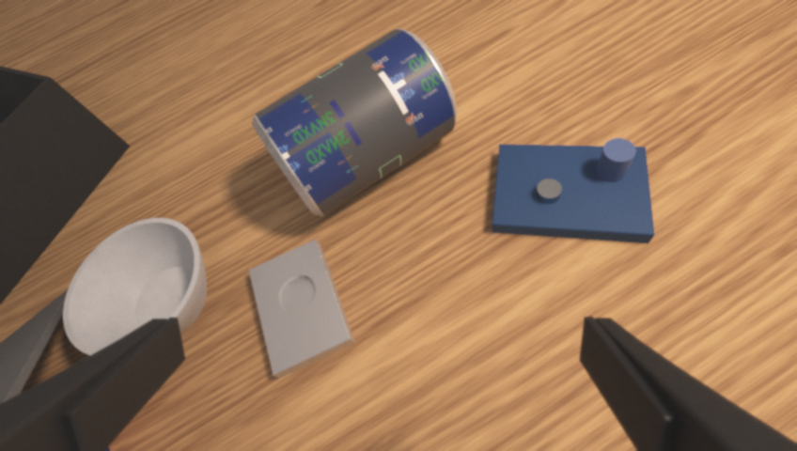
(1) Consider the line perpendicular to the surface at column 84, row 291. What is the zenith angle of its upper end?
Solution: 68°
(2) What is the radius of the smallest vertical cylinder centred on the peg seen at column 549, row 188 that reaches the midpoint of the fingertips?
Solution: 13 centimeters
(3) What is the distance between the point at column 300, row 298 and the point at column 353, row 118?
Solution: 11 centimeters
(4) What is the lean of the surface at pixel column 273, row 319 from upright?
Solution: 90°
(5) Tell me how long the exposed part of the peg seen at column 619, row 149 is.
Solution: 2 centimeters
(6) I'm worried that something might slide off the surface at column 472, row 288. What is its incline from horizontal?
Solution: 0°
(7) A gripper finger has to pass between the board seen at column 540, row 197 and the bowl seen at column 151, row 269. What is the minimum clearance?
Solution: 17 centimeters
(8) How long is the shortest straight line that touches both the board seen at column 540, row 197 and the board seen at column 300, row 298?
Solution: 10 centimeters
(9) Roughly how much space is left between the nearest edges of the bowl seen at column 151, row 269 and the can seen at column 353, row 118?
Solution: 7 centimeters
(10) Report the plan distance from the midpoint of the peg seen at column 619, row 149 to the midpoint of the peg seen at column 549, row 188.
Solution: 4 centimeters
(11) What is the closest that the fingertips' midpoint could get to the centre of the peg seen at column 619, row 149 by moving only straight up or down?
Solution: 16 centimeters
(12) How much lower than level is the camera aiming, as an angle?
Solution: 59°
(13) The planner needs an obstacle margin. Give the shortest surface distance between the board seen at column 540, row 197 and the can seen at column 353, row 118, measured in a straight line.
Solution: 3 centimeters
